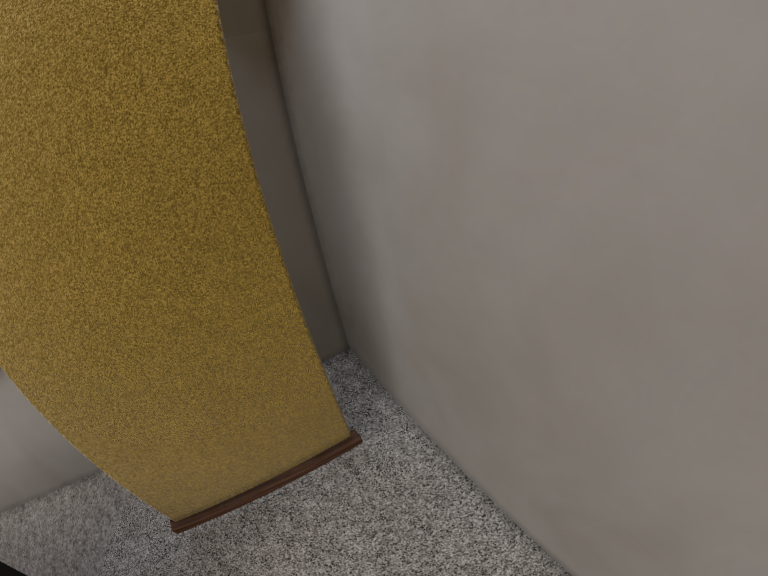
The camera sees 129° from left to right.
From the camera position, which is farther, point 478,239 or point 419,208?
point 419,208

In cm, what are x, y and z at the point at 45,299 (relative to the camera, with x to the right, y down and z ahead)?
(-63.8, 2.2, 41.3)

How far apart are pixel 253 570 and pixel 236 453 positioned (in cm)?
44.9

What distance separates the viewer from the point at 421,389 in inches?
40.03

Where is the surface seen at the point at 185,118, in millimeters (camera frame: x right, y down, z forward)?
(-337, -288, 459)

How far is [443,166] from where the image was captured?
0.511 metres

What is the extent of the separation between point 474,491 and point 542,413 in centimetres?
59.9

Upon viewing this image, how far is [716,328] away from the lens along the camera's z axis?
226 mm

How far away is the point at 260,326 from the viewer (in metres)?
0.715

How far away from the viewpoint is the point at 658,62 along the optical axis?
18.1 centimetres

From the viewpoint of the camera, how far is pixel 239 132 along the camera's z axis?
1.716 ft

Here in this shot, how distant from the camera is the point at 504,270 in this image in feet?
1.624

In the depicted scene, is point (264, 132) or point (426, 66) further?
point (264, 132)

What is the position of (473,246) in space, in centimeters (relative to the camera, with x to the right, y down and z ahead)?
(14.5, -6.7, 53.5)

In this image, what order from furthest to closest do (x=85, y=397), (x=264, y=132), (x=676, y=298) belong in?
1. (x=264, y=132)
2. (x=85, y=397)
3. (x=676, y=298)

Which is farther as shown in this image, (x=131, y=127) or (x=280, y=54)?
(x=280, y=54)

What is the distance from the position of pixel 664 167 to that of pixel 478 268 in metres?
0.347

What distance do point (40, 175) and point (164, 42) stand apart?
0.307 m

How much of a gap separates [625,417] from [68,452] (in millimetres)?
1956

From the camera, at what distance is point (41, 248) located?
0.382 m

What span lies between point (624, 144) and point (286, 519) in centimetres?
128.5

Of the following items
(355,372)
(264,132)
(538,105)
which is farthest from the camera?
(355,372)

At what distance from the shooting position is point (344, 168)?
822 millimetres
